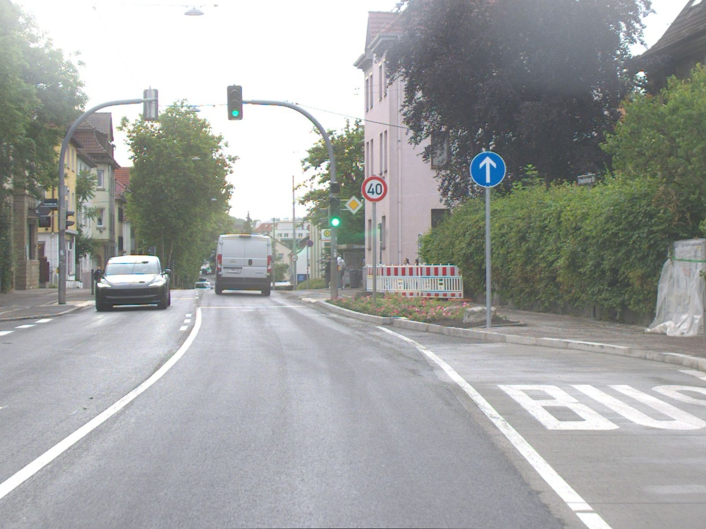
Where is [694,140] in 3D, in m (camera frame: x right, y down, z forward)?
(5.37, -1.93, 23.80)

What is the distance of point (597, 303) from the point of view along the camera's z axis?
28.7 metres

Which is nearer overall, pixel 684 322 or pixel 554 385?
pixel 554 385

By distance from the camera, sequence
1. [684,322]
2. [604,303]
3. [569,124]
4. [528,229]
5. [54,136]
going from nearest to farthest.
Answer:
1. [684,322]
2. [604,303]
3. [528,229]
4. [569,124]
5. [54,136]

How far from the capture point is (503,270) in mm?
37316

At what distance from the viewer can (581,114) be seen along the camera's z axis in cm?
4276

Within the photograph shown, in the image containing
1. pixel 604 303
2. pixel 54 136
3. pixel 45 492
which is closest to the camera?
pixel 45 492

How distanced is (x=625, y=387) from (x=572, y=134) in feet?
88.8

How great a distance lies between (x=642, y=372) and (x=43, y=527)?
445 inches

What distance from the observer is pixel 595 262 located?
2810 centimetres

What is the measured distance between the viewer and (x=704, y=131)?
24.1 metres

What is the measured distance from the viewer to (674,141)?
23.9m

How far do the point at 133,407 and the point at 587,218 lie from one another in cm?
1582

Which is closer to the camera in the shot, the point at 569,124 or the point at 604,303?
the point at 604,303

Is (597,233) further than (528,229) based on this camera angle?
No

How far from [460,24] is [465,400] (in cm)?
3176

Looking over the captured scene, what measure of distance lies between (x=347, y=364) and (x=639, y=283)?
30.9 ft

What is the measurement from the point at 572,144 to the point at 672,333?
19560 mm

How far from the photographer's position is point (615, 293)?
2732 centimetres

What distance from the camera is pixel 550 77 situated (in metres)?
44.2

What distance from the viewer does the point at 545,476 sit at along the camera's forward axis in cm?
995

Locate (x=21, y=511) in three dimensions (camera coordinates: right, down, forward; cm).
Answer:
(-186, 138, 849)

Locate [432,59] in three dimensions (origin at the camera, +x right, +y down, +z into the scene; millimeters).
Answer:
(2406, -6141, 45555)
